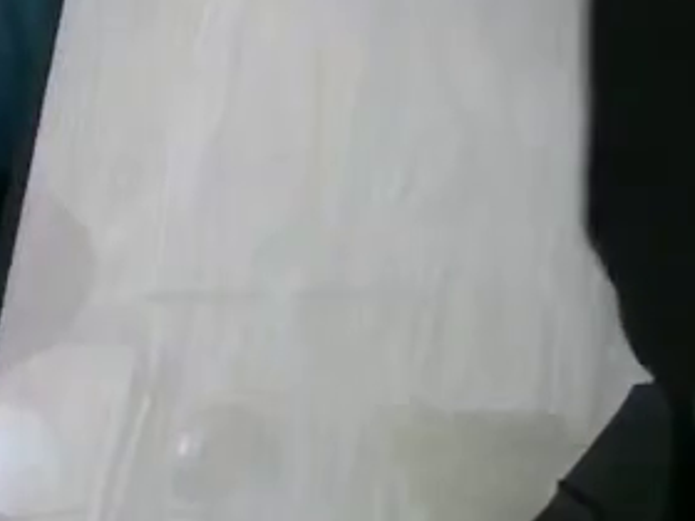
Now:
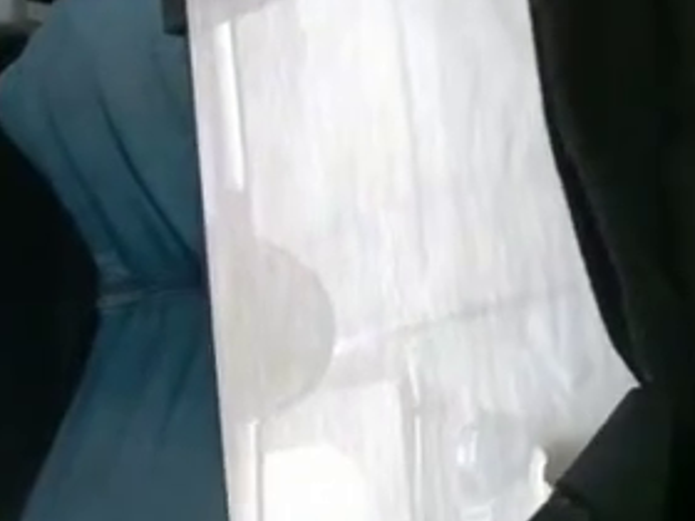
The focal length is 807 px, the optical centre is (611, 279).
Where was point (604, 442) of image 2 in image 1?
on the gripper
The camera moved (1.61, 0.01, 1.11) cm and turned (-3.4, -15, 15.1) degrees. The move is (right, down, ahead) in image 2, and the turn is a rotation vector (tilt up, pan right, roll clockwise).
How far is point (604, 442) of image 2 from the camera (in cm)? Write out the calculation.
Same point in image 1: it moves with the camera, so can't triangulate
Depth ~ 8.6 cm
